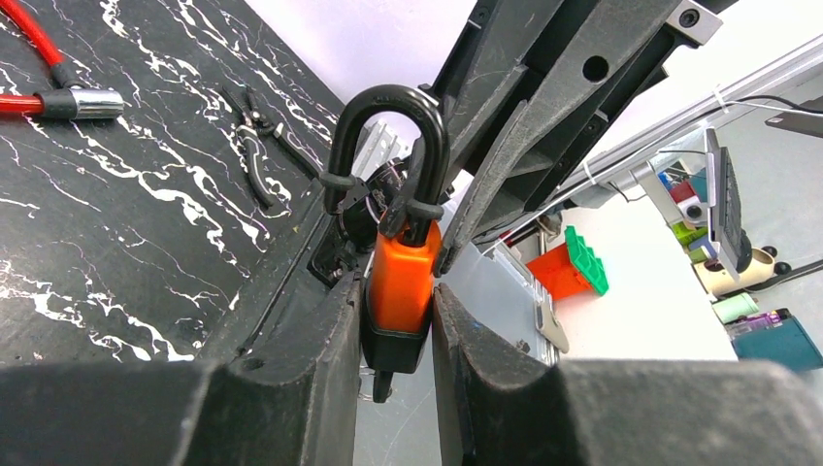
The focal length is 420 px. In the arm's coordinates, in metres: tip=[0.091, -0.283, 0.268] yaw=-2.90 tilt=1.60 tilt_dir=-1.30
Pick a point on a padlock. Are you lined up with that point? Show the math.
Padlock: pixel (395, 313)
Where the gripper would land if lowered vertically: (122, 437)
Error right in the picture ~ -0.007 m (as if seen from straight overhead; perspective puts the point's pixel right of the landing spot)
Error up in the picture ~ -0.017 m (as if seen from straight overhead; perspective puts the point's pixel above the landing spot)
Picture right, in the arm's axes = (cos(yaw), sin(yaw)) = (cos(-2.90), sin(-2.90)) = (-0.971, -0.239)
Picture up, in the arm's axes = (-sin(yaw), cos(yaw)) = (0.239, -0.971)
Move = error right * picture right + error up * picture up = -0.007 * (-0.971, -0.239) + (-0.017) * (0.239, -0.971) = (0.003, 0.018) m
New position = tip + move = (0.091, -0.283) + (0.003, 0.018) = (0.094, -0.265) m
Distance to move = sqrt(0.003**2 + 0.018**2) = 0.018 m
Lined up (within 0.02 m)? 0.018 < 0.02, so yes
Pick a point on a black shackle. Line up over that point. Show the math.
Black shackle: pixel (389, 97)
Where the gripper would land if lowered vertically: (122, 437)
Error right in the picture ~ -0.050 m (as if seen from straight overhead; perspective puts the point's pixel right of the landing spot)
Error up in the picture ~ 0.010 m
Picture right, in the arm's axes = (cos(yaw), sin(yaw)) = (cos(-2.90), sin(-2.90)) = (-0.971, -0.239)
Picture up, in the arm's axes = (-sin(yaw), cos(yaw)) = (0.239, -0.971)
Move = error right * picture right + error up * picture up = -0.050 * (-0.971, -0.239) + 0.010 * (0.239, -0.971) = (0.051, 0.002) m
New position = tip + move = (0.091, -0.283) + (0.051, 0.002) = (0.142, -0.281) m
Distance to move = sqrt(0.051**2 + 0.002**2) = 0.051 m
Lined up before the move (within 0.02 m)? 0.051 >= 0.02, so no
